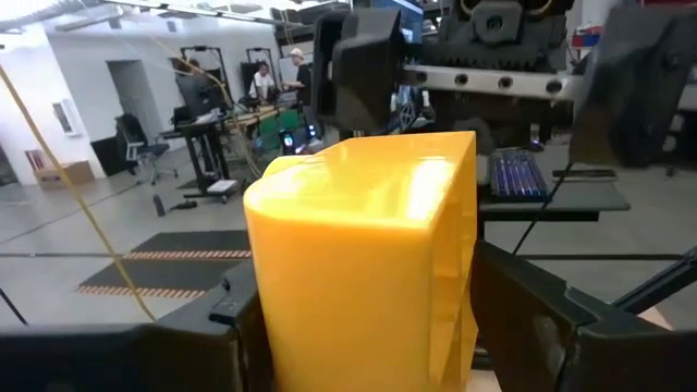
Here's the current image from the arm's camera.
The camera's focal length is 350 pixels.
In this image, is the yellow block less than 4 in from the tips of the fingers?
Yes.
